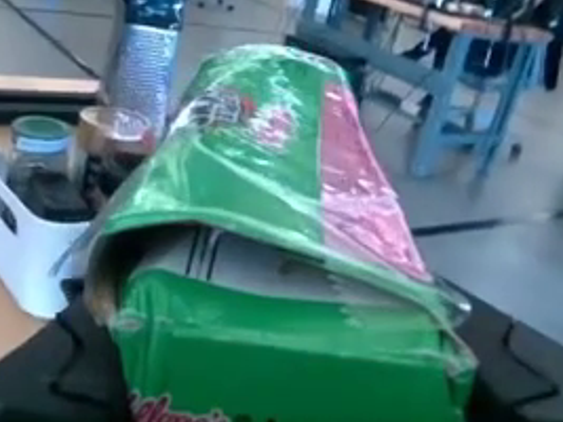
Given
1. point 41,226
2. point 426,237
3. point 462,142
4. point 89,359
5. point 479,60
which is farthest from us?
point 462,142

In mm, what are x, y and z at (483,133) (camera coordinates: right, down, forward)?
(1114, -437, 3944)

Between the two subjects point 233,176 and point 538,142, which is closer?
point 233,176

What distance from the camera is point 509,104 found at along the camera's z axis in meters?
3.852

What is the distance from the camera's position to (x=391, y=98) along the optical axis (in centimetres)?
434.4

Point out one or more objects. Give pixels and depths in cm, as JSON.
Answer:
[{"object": "upright green packet", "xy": [275, 298], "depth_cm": 7.0}]

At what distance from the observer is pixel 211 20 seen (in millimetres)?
5481

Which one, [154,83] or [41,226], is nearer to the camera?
[41,226]

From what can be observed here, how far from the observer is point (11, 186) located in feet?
1.562

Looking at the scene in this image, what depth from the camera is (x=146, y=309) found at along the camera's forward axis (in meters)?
0.066

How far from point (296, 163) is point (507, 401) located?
35 mm

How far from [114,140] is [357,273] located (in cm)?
46.8

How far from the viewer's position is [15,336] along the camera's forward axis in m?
0.454

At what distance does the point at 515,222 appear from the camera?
3.412m

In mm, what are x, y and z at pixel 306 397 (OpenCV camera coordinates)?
(2, 17, 67)

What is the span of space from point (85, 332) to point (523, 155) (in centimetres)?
473.1

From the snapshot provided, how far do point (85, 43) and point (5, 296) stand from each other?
13.508ft

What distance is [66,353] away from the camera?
0.219 feet
